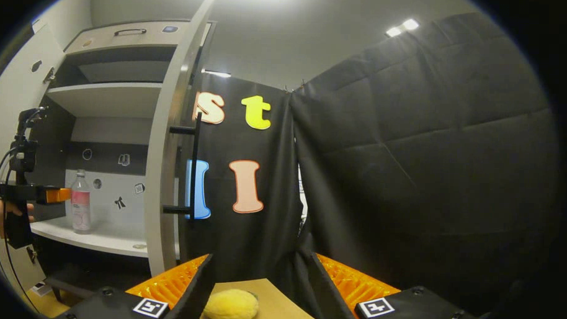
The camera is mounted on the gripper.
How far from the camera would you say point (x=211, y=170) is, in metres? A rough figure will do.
approx. 0.89 m
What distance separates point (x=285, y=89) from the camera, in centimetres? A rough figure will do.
approx. 136 cm
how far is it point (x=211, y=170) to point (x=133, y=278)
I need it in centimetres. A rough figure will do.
approx. 65 cm
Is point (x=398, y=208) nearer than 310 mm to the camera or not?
no
